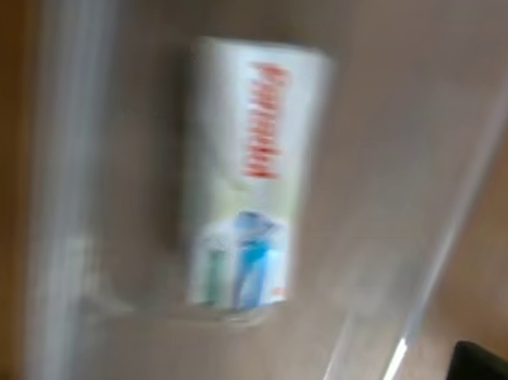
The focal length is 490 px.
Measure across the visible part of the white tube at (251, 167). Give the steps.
Real span ≈ 12.6 cm
Edge pixels: (235, 308), (265, 44)
Span in pixels = √((265 − 235)² + (308 − 44)²) = 266 px
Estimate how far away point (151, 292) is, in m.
0.273
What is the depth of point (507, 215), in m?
0.288
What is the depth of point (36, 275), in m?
0.260
